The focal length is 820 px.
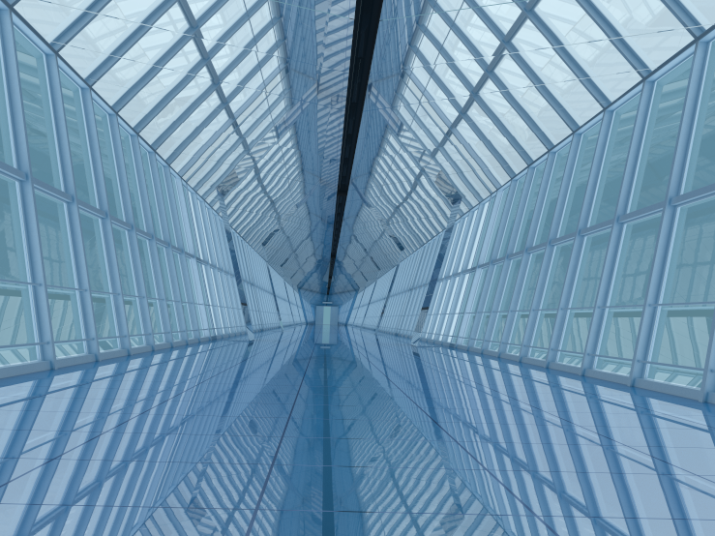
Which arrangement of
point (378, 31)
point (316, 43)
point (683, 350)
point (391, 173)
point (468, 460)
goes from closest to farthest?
point (468, 460) < point (378, 31) < point (316, 43) < point (391, 173) < point (683, 350)

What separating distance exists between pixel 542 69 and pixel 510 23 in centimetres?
248

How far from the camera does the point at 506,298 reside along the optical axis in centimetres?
3284

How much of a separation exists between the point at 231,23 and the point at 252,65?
1585 millimetres

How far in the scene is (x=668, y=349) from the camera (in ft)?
94.8

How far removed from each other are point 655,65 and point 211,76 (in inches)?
263

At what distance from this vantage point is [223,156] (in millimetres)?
18837

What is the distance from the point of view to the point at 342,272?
5805cm

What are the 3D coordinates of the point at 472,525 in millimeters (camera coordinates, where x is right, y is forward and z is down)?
(394, 3150, 836)

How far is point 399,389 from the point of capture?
29.5 feet

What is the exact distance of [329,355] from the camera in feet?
54.8

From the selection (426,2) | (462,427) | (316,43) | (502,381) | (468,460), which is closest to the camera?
(468,460)

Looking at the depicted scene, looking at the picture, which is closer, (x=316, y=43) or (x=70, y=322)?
(x=316, y=43)

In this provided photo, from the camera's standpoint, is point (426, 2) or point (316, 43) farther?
point (316, 43)

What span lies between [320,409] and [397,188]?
14.5 meters

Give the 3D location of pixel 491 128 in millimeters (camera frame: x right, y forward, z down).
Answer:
(2449, 14924, -2496)

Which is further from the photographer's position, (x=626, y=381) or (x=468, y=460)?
(x=626, y=381)

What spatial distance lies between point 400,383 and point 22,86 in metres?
27.0

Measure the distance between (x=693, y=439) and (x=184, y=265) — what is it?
59.2 feet

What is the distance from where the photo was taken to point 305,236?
34.3 metres

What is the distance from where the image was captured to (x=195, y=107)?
1422cm

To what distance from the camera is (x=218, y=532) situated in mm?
2951

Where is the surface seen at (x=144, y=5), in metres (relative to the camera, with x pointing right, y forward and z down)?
(-2.50, 9.15, -2.98)
